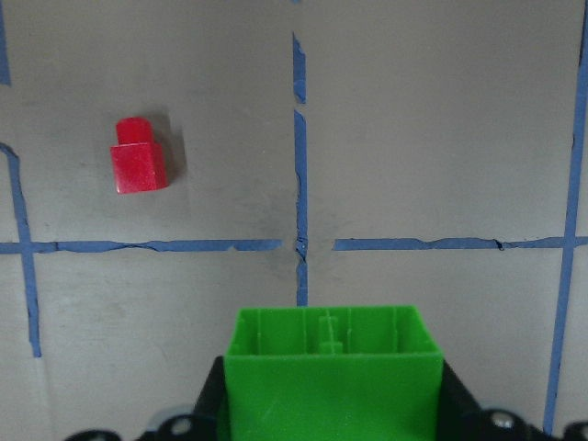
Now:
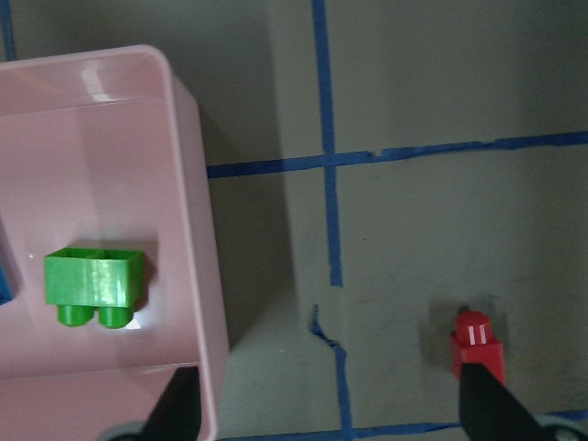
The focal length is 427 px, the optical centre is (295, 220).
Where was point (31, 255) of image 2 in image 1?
out of view
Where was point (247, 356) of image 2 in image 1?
out of view
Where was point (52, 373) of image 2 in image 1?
out of view
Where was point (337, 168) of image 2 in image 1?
out of view
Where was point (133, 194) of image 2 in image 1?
out of view
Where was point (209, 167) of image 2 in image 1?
out of view
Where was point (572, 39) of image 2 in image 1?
out of view
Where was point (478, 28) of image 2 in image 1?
out of view
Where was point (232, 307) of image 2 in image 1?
out of view
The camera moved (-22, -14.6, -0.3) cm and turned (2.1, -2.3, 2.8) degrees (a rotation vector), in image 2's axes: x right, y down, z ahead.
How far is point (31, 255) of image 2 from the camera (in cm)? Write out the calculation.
Same point in image 1: out of view, so can't triangulate
Estimated depth ≈ 35.2 cm
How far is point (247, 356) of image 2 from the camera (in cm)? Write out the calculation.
Same point in image 1: out of view, so can't triangulate
Estimated depth ≈ 36.7 cm
